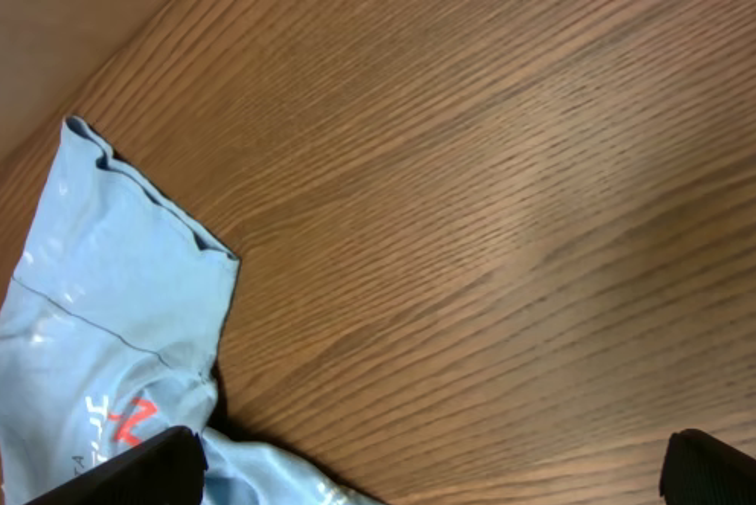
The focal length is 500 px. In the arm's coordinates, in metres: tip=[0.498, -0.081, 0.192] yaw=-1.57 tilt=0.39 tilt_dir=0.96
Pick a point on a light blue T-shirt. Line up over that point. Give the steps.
Light blue T-shirt: pixel (99, 351)
Where the gripper would land: (547, 267)
Offset right in the image ≈ -0.374 m
Offset up in the image ≈ -0.101 m
Image right, in the arm's axes = (cos(yaw), sin(yaw)) = (cos(-1.57), sin(-1.57)) = (0.001, -1.000)
Image up, in the arm's axes = (-sin(yaw), cos(yaw)) = (1.000, 0.001)
Move = offset right × image right + offset up × image up = -0.374 × (0.001, -1.000) + (-0.101) × (1.000, 0.001) = (-0.101, 0.374) m
Goal = tip + move = (0.498, -0.081) + (-0.101, 0.374) = (0.397, 0.293) m
Length of the move = √((-0.101)² + 0.374²) = 0.387 m
Lined up before the move (within 0.02 m)? 0.387 ≥ 0.02, so no
